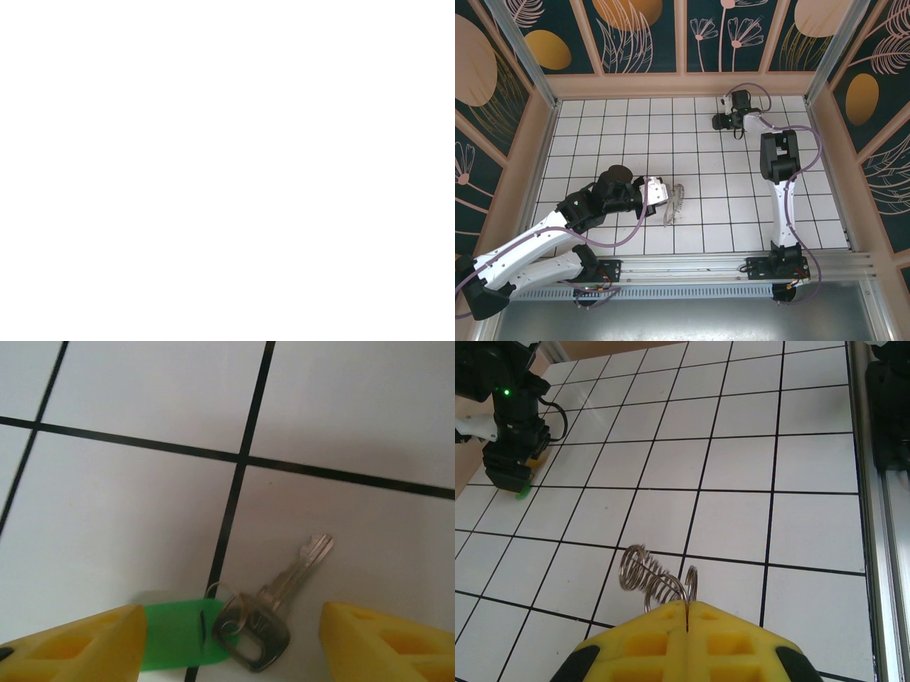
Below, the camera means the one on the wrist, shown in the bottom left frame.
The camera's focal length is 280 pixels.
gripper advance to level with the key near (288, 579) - 0.9 centimetres
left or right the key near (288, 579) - Right
